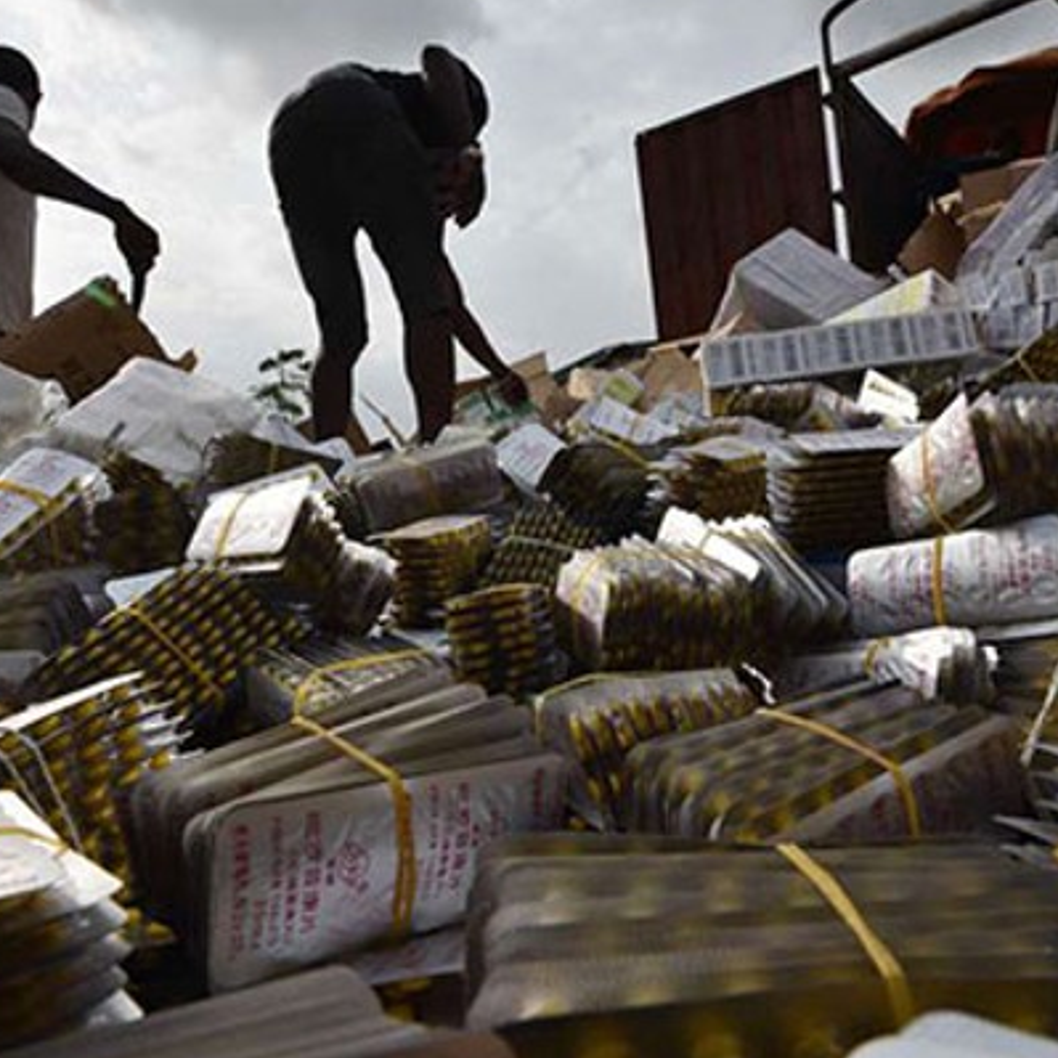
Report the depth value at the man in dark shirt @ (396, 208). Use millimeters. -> 3490 mm
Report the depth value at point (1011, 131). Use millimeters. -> 4820 mm
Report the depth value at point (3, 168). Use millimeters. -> 3512 mm
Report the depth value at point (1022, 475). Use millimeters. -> 1793 mm
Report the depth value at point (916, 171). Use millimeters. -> 4939 mm
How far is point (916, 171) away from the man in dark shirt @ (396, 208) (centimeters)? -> 231.9 cm
